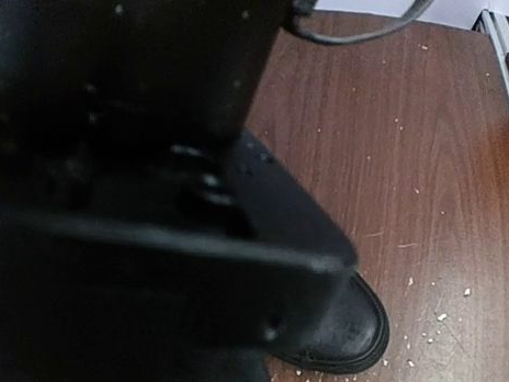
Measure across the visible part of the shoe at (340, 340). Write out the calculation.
Real span ≈ 7.1 cm
Endpoints: (309, 369), (381, 303)
Span in the image = sqrt((381 - 309)^2 + (369 - 303)^2) = 98 px
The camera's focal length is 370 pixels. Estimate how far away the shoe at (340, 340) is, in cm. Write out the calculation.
Distance = focal length * real span / span in the image = 370 * 7.1 / 98 = 26.8 cm
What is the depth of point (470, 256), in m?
0.292
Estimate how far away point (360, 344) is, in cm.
24.4
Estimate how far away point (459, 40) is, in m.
0.404
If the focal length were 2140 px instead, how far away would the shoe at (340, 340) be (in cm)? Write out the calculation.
Distance = focal length * real span / span in the image = 2140 * 7.1 / 98 = 155.0 cm
